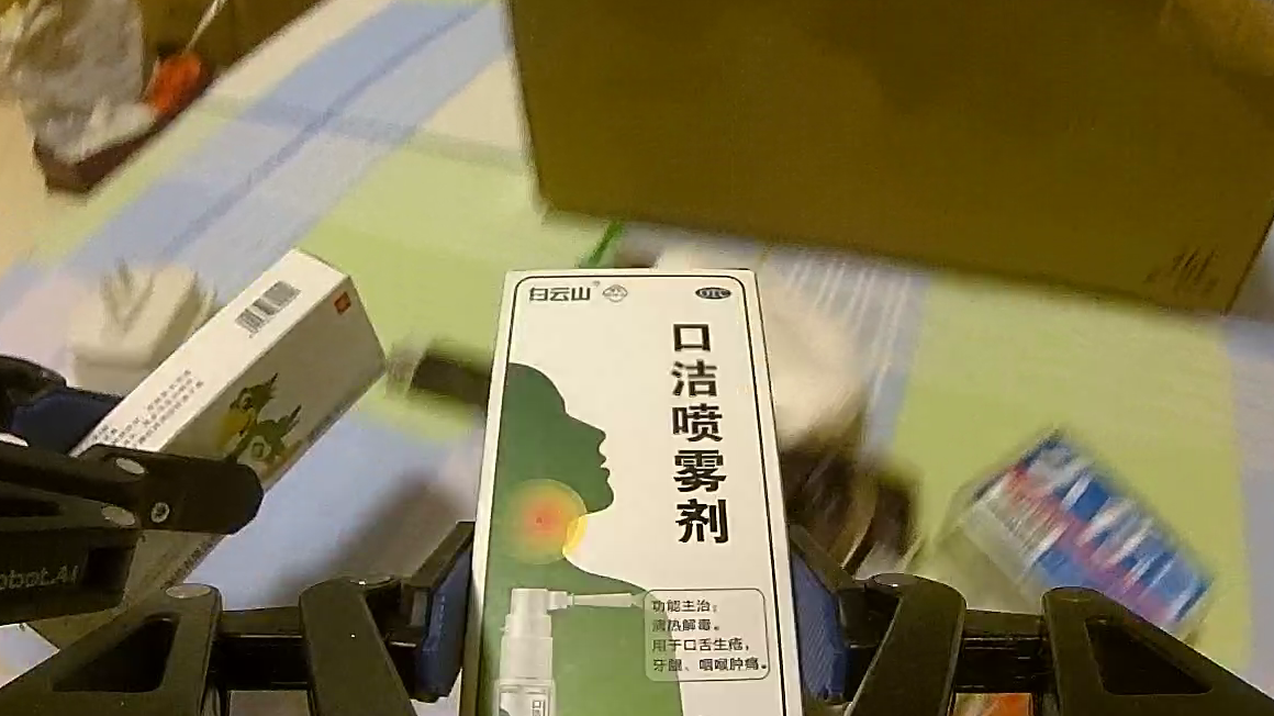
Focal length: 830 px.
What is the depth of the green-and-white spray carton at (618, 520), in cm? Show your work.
Real size ≈ 4.9 cm
Edges: (476, 518), (784, 524)
Size in the image = √((784 − 476)² + (524 − 518)²) = 308 px
Distance = focal length × real size / size in the image = 830 × 4.9 / 308 = 13.2 cm
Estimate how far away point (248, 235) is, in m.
0.395
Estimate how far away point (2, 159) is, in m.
1.101
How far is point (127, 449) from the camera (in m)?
0.157
